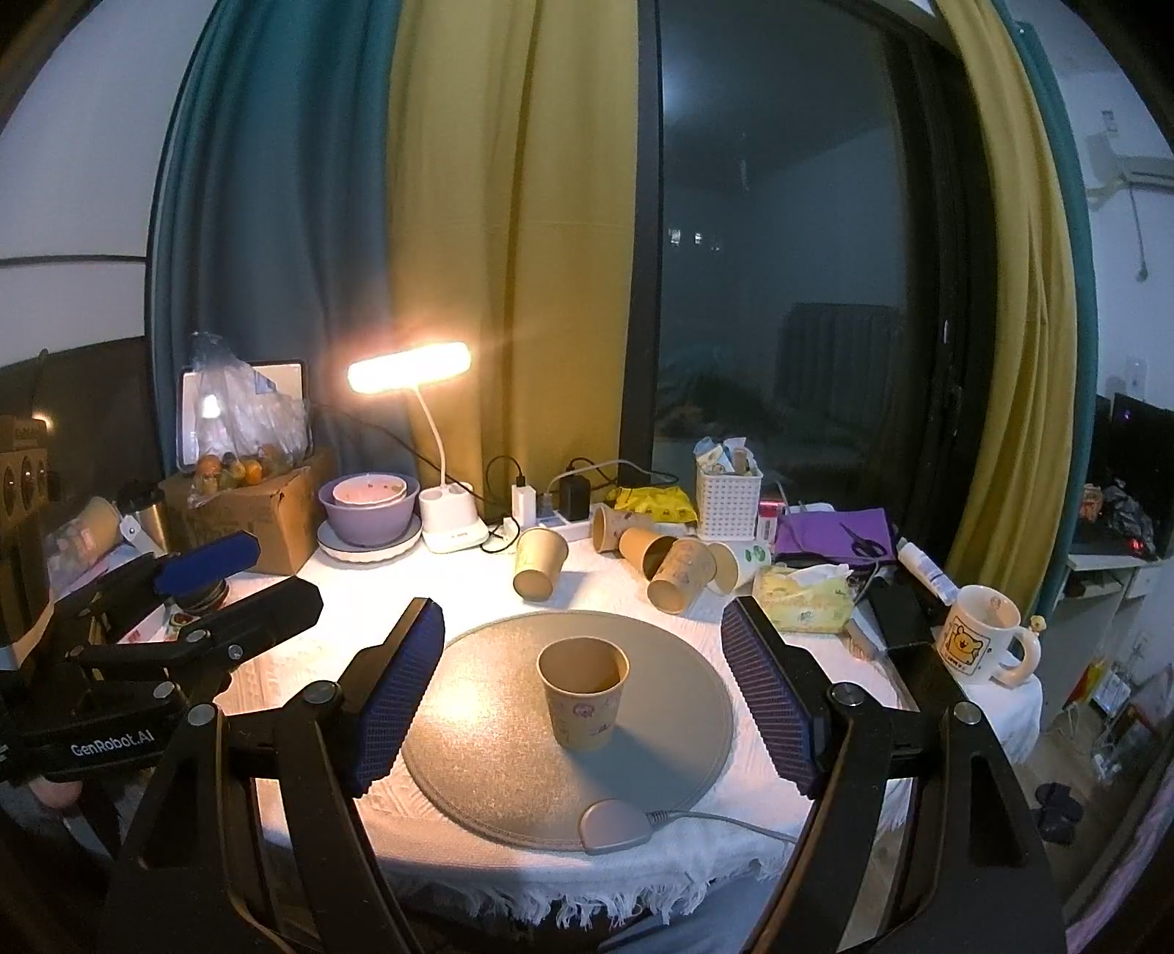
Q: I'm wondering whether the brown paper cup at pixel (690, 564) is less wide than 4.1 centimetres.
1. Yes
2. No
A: 2.
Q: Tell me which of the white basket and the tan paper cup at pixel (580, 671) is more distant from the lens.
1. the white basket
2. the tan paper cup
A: 1.
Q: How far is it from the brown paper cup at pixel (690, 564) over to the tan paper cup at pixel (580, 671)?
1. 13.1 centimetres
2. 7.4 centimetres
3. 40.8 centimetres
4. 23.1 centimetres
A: 4.
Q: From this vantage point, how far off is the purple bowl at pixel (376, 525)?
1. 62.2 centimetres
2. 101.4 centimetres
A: 1.
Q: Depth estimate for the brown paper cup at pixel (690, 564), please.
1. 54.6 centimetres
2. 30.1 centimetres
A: 1.
